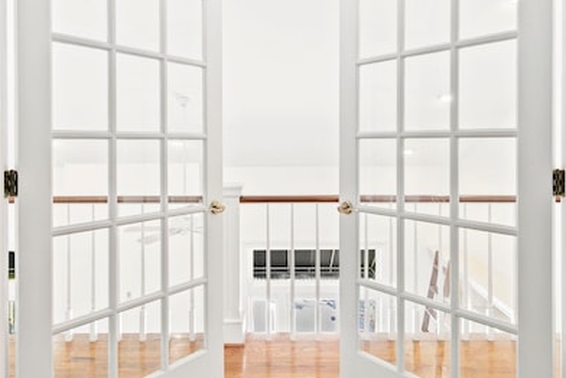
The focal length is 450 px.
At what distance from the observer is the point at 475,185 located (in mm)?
1600

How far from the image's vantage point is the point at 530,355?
1.50 meters

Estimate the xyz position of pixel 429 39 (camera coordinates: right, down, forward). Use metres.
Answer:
(0.56, -0.57, 1.66)

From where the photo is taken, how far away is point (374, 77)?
6.08 ft

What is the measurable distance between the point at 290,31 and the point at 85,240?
98.1 inches

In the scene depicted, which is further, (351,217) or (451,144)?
(351,217)

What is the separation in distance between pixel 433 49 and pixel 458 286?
0.88m

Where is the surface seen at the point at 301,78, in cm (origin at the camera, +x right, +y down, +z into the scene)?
(15, -95, 372)

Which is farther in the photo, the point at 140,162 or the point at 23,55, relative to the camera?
the point at 140,162

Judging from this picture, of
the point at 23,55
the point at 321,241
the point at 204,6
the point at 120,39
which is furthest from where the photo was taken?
the point at 321,241

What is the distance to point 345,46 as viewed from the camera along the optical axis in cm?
193

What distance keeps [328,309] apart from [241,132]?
2.44 m

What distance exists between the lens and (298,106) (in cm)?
386

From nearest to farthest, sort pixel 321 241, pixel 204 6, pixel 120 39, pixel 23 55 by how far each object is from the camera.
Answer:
pixel 23 55, pixel 120 39, pixel 204 6, pixel 321 241

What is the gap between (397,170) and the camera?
1.81 metres

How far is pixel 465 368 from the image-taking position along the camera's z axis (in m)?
1.67

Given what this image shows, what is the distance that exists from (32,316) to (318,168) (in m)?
3.10

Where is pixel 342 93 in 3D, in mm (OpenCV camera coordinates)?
(270, -437, 1972)

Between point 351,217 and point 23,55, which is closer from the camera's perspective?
point 23,55

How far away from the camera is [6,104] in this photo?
1327 mm

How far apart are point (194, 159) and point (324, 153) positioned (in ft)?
7.65

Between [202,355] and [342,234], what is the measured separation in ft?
2.69

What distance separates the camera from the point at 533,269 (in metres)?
1.47
